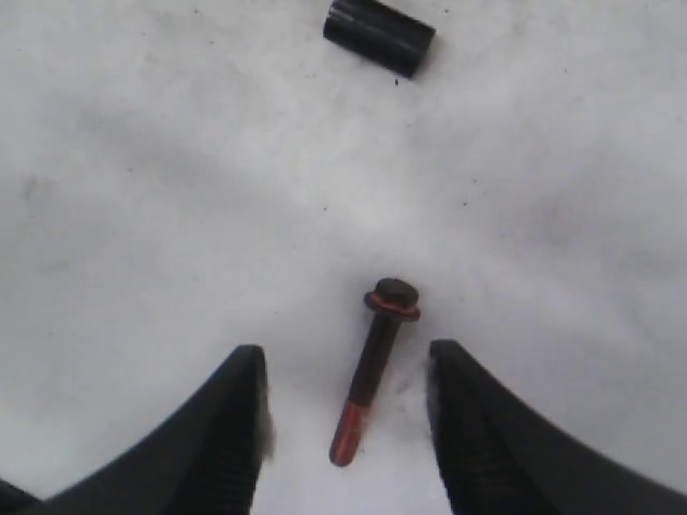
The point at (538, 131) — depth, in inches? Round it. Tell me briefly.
Approximately 7 in.

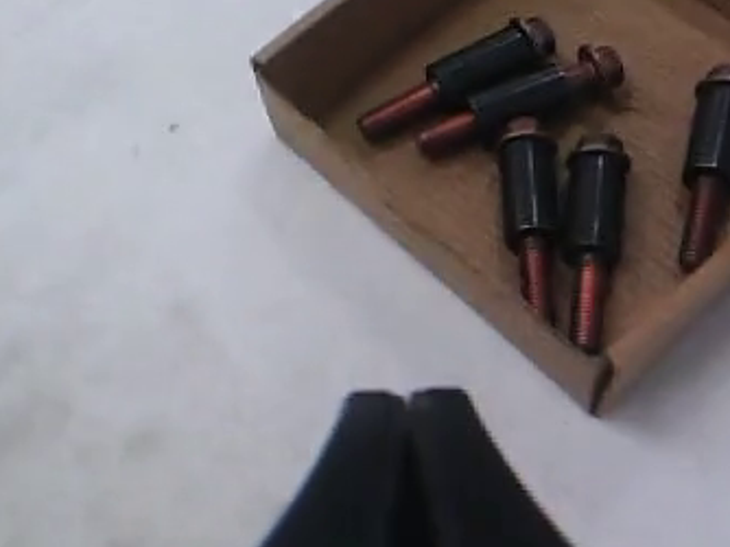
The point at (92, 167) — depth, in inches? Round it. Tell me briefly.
Approximately 15 in.

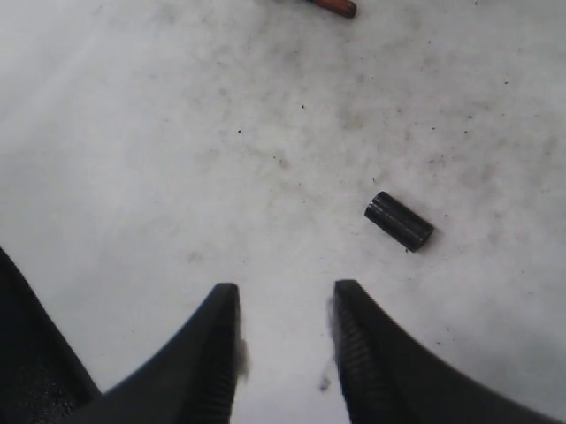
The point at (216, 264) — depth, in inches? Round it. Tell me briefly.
Approximately 11 in.

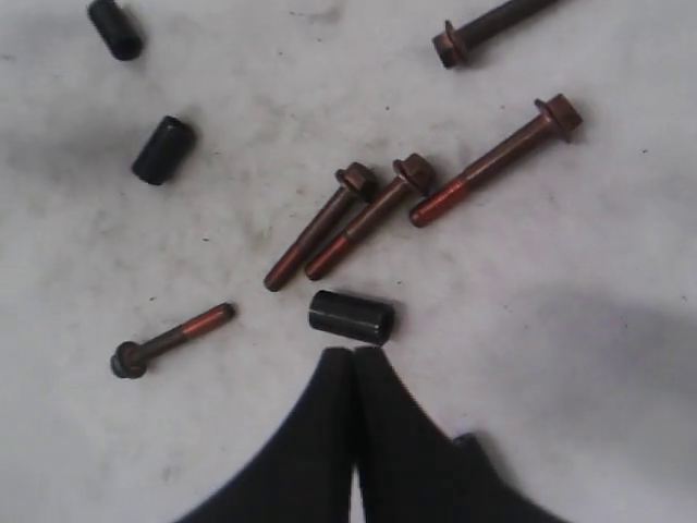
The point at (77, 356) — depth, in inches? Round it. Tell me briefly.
Approximately 12 in.

